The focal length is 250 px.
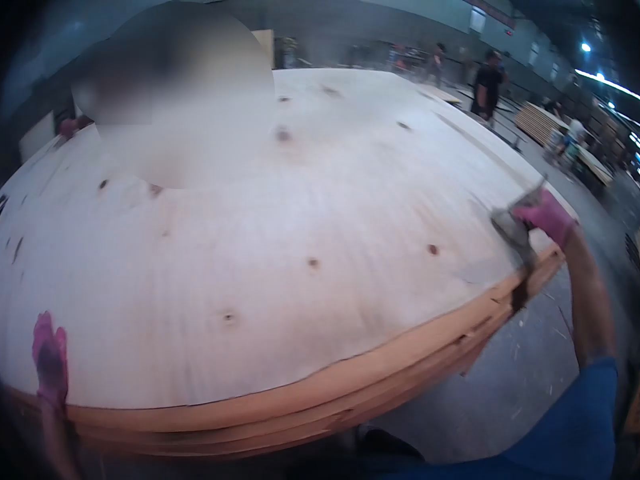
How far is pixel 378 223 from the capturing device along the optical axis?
372 millimetres

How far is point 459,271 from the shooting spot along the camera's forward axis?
12.57 inches

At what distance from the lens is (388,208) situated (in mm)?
395

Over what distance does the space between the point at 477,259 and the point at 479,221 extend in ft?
0.331

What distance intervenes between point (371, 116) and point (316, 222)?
1.515 ft

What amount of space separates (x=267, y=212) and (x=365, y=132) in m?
0.365

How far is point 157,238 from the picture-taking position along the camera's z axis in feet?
1.110

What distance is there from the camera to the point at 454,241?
35.7 centimetres

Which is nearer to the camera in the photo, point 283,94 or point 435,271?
point 435,271

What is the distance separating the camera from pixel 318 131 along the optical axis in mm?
564

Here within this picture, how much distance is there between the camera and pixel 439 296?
0.965 ft

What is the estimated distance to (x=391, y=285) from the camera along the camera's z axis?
1.001 ft

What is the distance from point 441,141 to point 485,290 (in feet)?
1.573

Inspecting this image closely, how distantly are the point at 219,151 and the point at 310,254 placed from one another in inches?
13.57

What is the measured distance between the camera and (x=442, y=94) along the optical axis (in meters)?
6.766

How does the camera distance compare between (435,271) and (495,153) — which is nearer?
(435,271)

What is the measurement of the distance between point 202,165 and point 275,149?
0.531ft

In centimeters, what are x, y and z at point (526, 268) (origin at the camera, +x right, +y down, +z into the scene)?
(37.5, 5.7, 32.9)

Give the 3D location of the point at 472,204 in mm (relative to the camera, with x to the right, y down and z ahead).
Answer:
(306, -72, 423)

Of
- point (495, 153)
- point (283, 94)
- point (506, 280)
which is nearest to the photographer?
point (506, 280)

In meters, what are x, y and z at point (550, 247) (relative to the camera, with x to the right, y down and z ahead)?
(0.501, 0.022, 0.359)

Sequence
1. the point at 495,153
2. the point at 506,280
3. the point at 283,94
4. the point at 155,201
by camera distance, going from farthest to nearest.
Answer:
1. the point at 283,94
2. the point at 495,153
3. the point at 155,201
4. the point at 506,280
